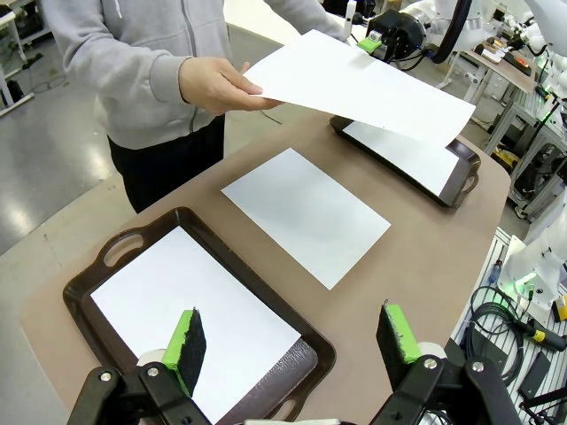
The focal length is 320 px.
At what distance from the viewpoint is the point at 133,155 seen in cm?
73.8

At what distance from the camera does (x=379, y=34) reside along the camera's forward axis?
0.465 meters

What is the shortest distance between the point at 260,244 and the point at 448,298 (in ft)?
1.268

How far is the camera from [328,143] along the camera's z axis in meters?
0.777

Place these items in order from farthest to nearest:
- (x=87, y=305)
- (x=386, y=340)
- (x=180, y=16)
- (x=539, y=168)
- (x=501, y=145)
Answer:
(x=501, y=145) → (x=539, y=168) → (x=180, y=16) → (x=87, y=305) → (x=386, y=340)

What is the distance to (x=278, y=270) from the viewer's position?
55.8 cm

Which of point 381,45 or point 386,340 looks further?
point 381,45

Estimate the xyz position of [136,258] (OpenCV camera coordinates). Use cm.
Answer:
(-25.5, 7.6, 53.0)

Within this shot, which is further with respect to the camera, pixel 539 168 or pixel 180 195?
pixel 539 168

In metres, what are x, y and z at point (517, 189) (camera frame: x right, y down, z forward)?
(1.902, -0.214, 2.054)

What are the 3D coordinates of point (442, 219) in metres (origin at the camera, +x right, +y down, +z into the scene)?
(0.377, 0.008, 0.677)

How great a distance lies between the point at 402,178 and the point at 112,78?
655 millimetres

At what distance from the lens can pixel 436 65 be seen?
3.352 m

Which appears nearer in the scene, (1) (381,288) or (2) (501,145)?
(1) (381,288)

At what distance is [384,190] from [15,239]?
1.939 metres

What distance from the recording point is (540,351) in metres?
0.608

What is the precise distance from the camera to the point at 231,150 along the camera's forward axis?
2.045 metres

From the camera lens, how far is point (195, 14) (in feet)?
1.807

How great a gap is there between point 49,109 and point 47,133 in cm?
38.0

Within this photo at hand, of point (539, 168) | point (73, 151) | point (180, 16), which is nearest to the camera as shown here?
point (180, 16)

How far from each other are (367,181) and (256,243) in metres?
0.306

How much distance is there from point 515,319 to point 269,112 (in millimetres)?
2114

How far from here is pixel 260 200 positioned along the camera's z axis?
0.646 metres
